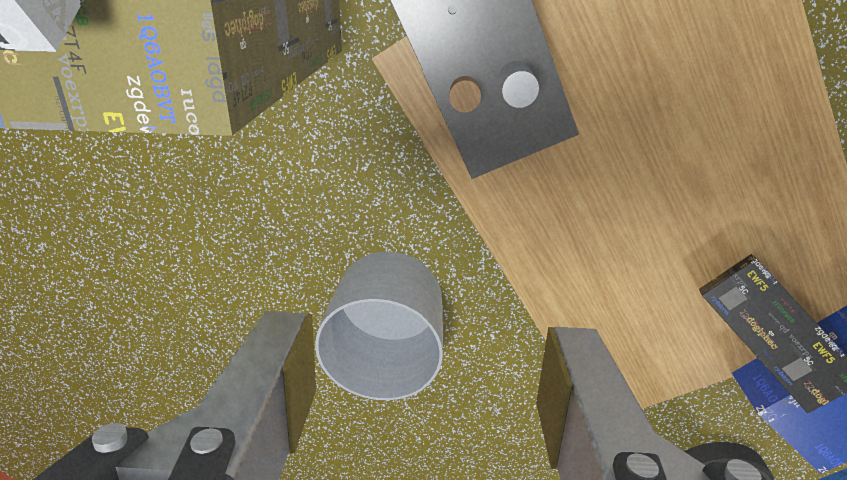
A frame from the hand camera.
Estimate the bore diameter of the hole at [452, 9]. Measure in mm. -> 5
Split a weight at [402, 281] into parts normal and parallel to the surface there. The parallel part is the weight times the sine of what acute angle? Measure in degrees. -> 88
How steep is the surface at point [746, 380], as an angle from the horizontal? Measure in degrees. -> 90
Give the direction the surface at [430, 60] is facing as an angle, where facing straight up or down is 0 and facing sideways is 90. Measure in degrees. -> 0
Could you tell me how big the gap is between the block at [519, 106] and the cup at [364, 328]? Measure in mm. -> 84
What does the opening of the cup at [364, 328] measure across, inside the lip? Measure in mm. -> 82
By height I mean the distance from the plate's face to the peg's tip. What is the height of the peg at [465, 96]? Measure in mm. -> 13
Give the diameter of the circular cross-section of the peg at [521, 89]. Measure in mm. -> 18
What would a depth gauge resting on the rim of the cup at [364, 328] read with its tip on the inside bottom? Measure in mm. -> 62
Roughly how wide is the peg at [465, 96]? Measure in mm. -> 17
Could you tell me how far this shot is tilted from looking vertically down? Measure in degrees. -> 28
